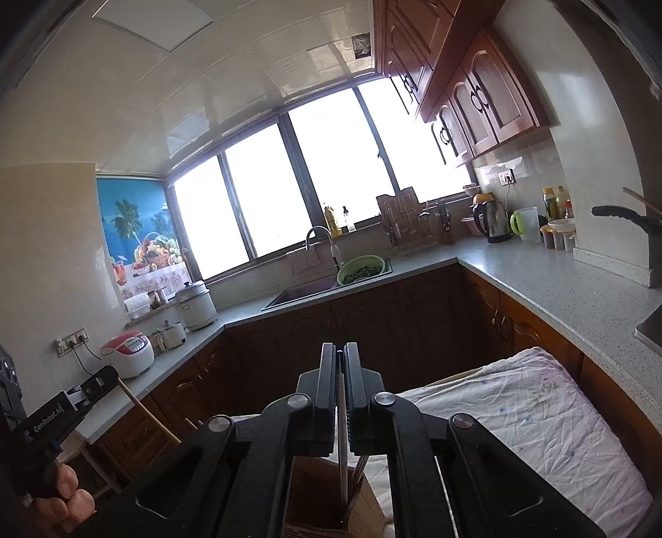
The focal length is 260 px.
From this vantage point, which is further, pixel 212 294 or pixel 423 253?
pixel 212 294

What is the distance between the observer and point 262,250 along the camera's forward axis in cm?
214.5

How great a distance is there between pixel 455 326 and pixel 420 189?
1098mm

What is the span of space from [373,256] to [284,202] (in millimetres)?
936

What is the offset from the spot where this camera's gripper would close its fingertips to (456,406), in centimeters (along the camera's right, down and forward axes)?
(21.8, 18.7, 26.0)

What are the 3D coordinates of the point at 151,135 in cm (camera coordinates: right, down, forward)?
(-136.6, -110.0, 126.3)

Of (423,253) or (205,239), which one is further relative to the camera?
(205,239)

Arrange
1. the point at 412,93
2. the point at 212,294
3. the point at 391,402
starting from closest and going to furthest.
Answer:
the point at 391,402
the point at 412,93
the point at 212,294

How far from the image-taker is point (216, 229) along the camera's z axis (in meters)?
2.15

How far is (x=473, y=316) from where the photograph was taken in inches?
44.59

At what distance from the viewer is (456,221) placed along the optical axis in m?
1.51

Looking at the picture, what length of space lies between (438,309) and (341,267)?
0.69m

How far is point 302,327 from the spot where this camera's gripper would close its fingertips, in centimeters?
130.3

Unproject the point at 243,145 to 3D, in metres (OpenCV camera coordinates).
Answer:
(-0.830, -1.238, 1.935)

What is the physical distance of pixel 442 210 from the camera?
144.8 centimetres

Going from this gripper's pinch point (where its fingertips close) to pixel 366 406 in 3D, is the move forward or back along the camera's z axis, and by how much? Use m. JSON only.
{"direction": "back", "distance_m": 0.054}

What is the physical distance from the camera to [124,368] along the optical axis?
0.89 m

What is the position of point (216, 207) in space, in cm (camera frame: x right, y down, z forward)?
(-111.4, -71.3, 209.9)

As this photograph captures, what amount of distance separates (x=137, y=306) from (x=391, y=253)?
184.3 centimetres

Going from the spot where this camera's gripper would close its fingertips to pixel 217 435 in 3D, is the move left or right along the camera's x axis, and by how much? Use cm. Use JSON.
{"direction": "left", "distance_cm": 3.5}

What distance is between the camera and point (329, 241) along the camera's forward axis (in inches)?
71.04

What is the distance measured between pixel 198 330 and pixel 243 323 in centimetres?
38.3

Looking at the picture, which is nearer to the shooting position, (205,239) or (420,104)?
(420,104)

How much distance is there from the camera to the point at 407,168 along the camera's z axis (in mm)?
1784

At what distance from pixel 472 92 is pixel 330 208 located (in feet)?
4.17

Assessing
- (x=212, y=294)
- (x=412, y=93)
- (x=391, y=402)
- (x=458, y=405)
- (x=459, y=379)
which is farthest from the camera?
(x=212, y=294)

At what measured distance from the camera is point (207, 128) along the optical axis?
1.65 metres
